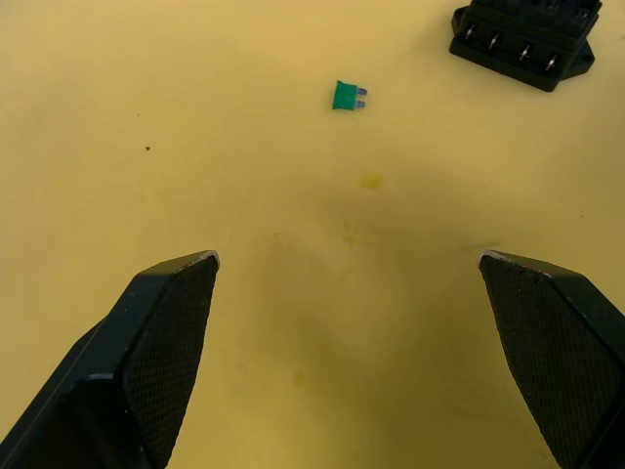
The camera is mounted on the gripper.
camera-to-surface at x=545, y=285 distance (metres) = 0.074
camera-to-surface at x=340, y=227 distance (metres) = 0.188
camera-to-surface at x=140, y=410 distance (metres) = 0.060
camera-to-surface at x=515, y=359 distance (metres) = 0.085
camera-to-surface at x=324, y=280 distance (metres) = 0.172
